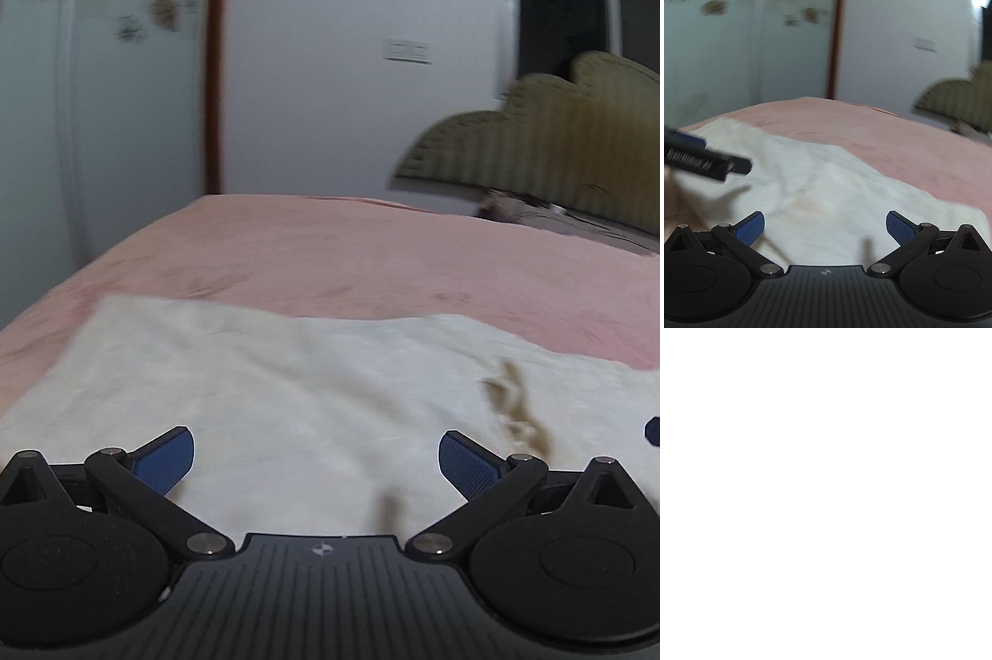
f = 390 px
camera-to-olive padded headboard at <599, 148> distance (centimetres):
112.8
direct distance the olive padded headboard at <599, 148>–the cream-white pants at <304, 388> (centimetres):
160.2
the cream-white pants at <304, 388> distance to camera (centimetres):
26.0
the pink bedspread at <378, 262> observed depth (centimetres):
47.4
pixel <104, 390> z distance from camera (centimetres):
23.2
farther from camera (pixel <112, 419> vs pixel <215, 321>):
pixel <215, 321>
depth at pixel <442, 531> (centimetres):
6.2
